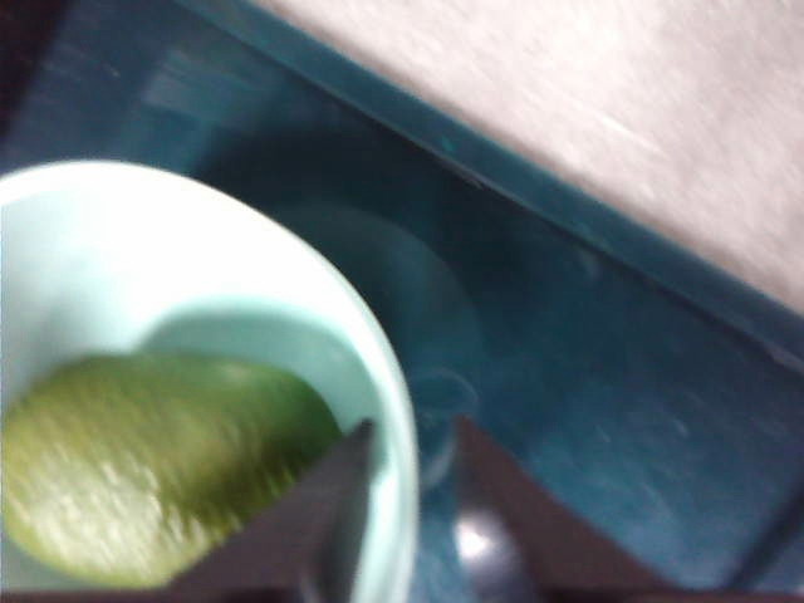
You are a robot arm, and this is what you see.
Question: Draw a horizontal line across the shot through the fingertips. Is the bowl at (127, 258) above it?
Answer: Yes.

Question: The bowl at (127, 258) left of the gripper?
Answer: Yes.

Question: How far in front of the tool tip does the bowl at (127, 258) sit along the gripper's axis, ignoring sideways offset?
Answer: 1.6 centimeters.

